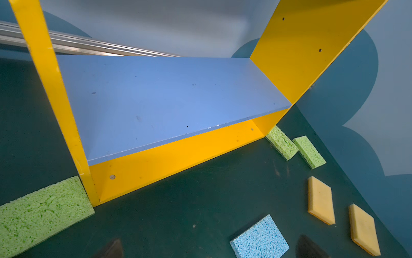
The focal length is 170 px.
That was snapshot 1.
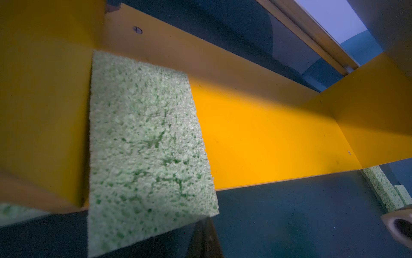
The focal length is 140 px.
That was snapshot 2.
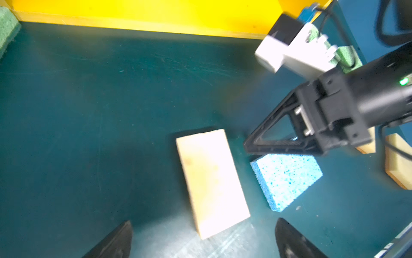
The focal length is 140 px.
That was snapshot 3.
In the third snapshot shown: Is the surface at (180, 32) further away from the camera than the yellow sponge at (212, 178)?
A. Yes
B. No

A

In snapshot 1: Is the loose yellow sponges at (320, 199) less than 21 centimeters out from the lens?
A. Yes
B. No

B

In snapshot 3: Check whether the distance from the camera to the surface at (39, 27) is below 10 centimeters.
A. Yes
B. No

B

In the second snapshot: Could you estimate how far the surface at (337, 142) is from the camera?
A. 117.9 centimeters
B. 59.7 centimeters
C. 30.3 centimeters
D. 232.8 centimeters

C

